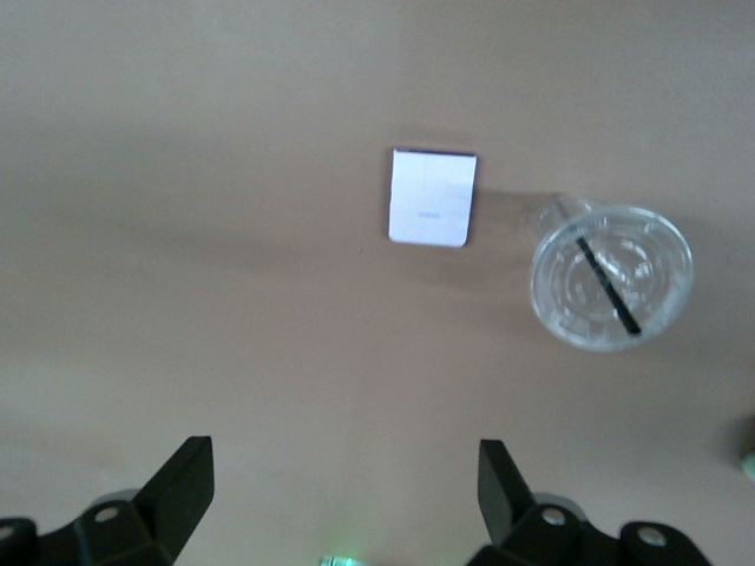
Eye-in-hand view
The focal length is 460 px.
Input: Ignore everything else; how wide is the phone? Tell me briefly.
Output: Close to 7.7 cm.
